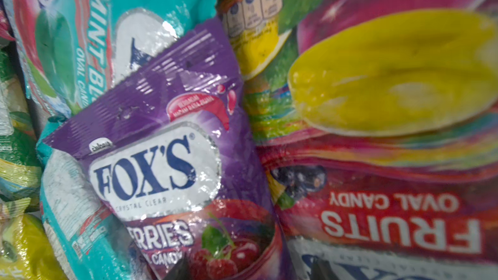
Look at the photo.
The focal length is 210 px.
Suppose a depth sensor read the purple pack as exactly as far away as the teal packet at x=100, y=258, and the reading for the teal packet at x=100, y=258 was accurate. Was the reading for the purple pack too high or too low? Too high
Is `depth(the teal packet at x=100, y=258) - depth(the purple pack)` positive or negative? Positive
